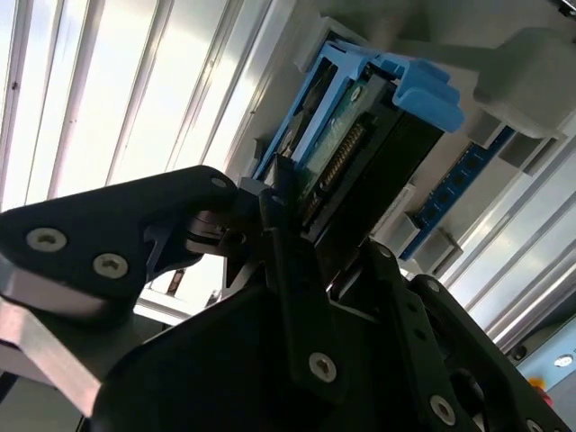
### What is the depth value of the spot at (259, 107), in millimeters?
Approximately 262 millimeters.

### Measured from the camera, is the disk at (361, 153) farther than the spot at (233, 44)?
no

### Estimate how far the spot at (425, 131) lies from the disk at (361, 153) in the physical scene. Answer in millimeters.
It's about 19 millimeters.

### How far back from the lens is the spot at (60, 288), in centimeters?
Depth: 6.1 centimeters.

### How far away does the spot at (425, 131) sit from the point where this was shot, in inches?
3.9 inches from the camera.

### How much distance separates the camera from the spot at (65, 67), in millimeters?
Approximately 249 millimeters.

